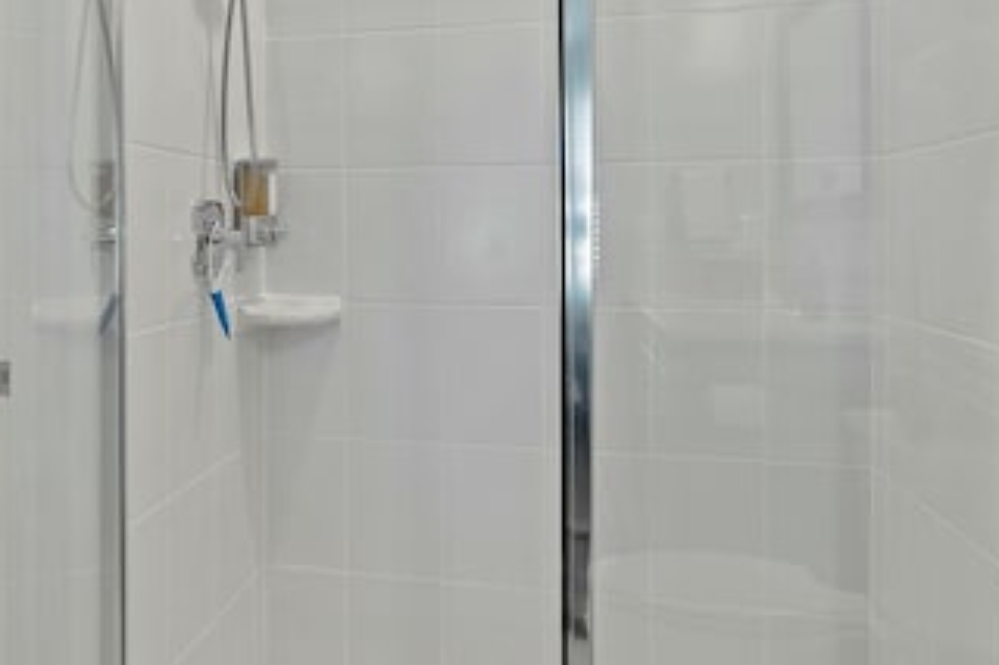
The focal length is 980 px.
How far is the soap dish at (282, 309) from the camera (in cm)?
198.3
